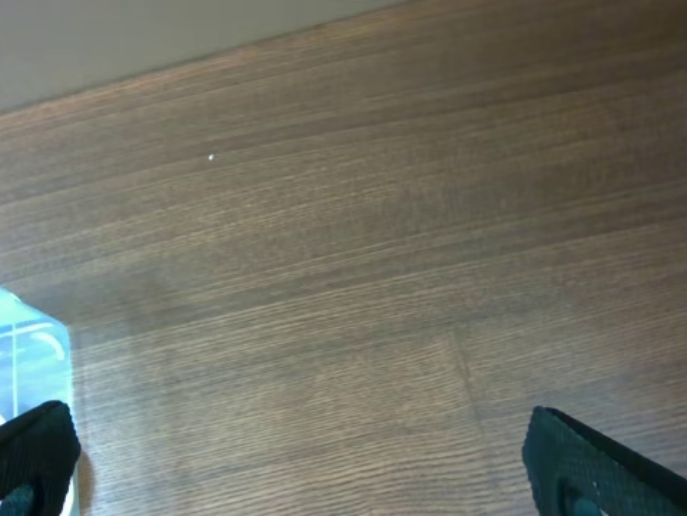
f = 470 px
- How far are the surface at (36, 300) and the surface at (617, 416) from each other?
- 392 mm
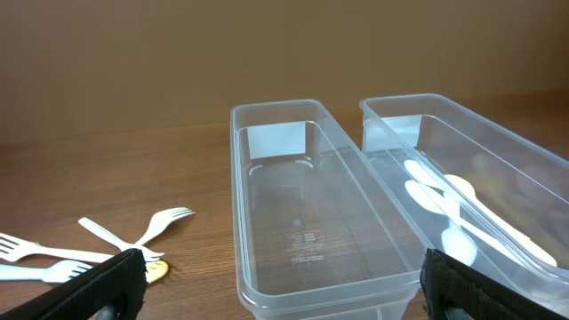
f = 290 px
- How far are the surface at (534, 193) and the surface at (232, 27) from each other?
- 506 mm
